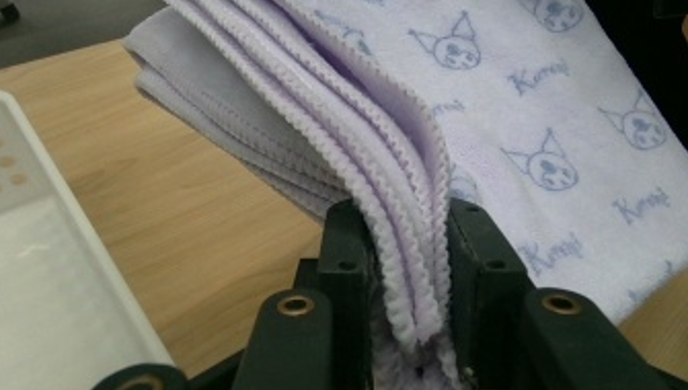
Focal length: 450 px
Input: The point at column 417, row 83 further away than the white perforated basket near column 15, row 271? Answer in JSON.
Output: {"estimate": false}
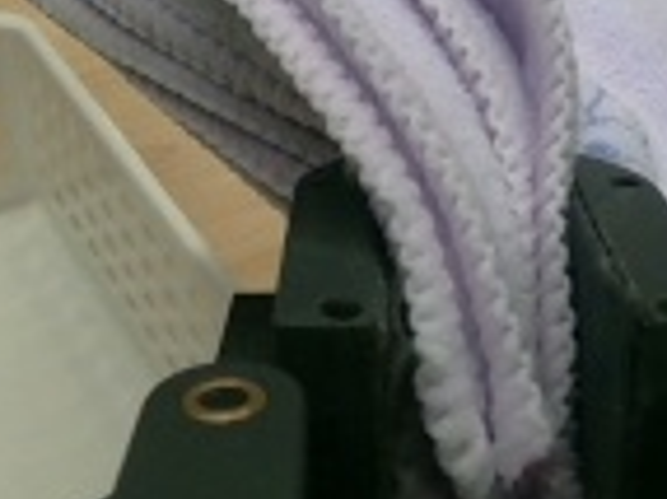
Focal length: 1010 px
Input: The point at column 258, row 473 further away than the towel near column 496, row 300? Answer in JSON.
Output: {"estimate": false}
